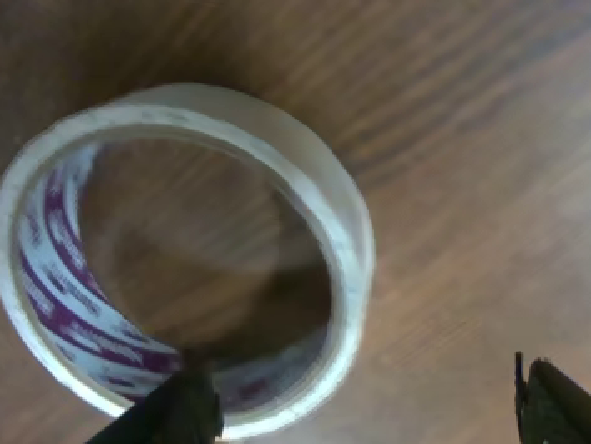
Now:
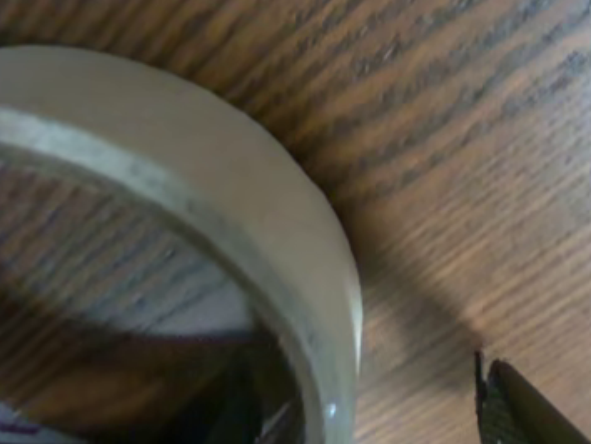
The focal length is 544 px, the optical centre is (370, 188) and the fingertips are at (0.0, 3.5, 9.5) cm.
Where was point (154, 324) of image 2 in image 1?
[238, 265]
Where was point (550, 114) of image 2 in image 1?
[485, 132]
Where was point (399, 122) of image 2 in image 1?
[397, 134]
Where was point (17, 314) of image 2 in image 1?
[148, 255]
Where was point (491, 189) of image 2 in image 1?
[453, 177]
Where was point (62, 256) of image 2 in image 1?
[184, 213]
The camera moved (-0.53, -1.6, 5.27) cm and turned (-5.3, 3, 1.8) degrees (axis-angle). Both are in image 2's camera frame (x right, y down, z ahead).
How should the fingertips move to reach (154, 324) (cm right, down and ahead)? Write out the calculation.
In image 1: (238, 265)
Lens distortion: small
Without the rotation = (238, 265) rotated by (5.3, -3, -1.8) degrees = (210, 219)
Parallax in y = 219 - 324 = -105 px
Pixels from centre = 219 - 188 = 31 px
Depth = (focal length × move down - pixels from centre × move ahead) / parallax = (544 × (-1.6) - 31 × 5.27) / (-105) = (-870.4 - 163.37) / (-105) = -1033.77 / (-105) = 9.8 cm
Right of the camera = (x - centre x) × depth / focal length = (154 - 370) × 9.8 / 544 = -3.9 cm
Down from the camera = (y - centre y) × depth / focal length = (324 - 188) × 9.8 / 544 = 2.5 cm
Offset = (right, down, depth) - fingertips = (-3.9, 2.5, 9.8) - (0.0, 3.5, 9.5) = (-3.9, -1.0, 0.3) cm
Between the fingers? maybe
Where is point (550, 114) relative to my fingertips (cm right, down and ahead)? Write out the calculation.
In image 1: (485, 132)
Lens distortion: small
Without the rotation = (485, 132) rotated by (5.3, -3, -1.8) degrees = (454, 78)
Parallax in x = 454 - 550 = -96 px
Pixels from centre = 454 - 370 = 84 px
Depth = (focal length × move right - pixels from centre × move ahead) / parallax = (544 × (-0.53) - 84 × 5.27) / (-96) = (-288.32 - 442.68) / (-96) = -731 / (-96) = 7.6 cm
Right of the camera = (x - centre x) × depth / focal length = (550 - 370) × 7.6 / 544 = 2.5 cm
Down from the camera = (y - centre y) × depth / focal length = (114 - 188) × 7.6 / 544 = -1.0 cm
Offset = (right, down, depth) - fingertips = (2.5, -1.0, 7.6) - (0.0, 3.5, 9.5) = (2.5, -4.5, -1.9) cm
Between the fingers? no
